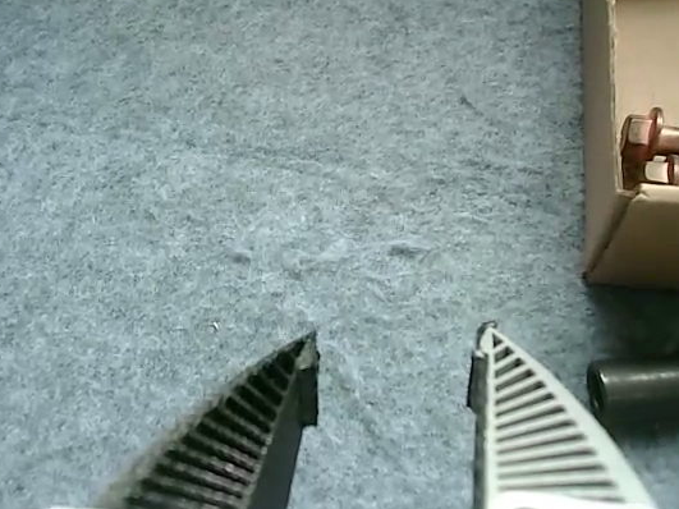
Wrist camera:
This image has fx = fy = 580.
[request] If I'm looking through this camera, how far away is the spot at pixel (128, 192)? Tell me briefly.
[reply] Depth: 23.5 centimeters.
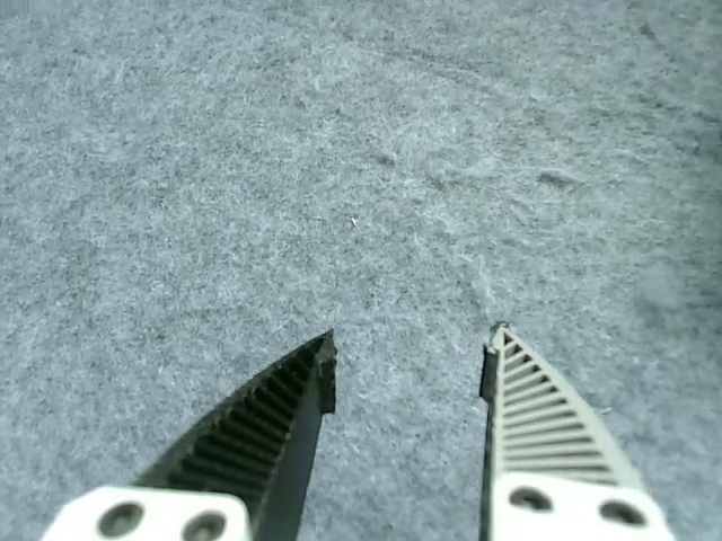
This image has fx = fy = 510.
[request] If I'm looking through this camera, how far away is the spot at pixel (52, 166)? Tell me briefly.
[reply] Depth: 21.7 centimeters.
